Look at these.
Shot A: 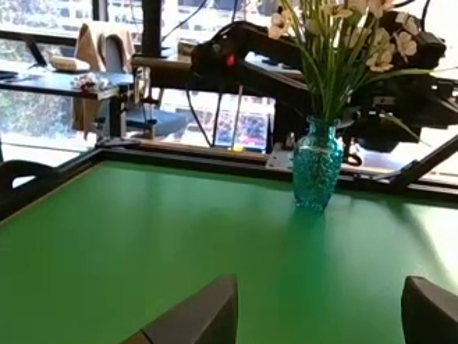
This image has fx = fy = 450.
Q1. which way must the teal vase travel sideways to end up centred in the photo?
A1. left

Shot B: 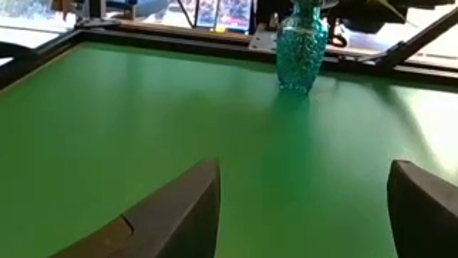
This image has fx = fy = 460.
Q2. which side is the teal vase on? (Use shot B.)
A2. right

